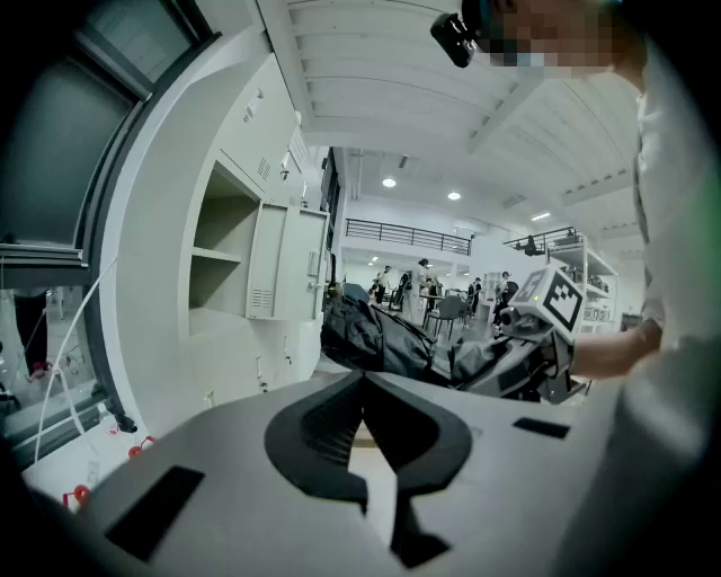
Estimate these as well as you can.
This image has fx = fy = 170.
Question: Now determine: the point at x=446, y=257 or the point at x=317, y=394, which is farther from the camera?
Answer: The point at x=446, y=257

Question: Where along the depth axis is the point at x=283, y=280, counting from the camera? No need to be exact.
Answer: 567 mm

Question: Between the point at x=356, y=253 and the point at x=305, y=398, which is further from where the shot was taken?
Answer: The point at x=356, y=253

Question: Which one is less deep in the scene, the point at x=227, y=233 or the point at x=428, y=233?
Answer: The point at x=227, y=233

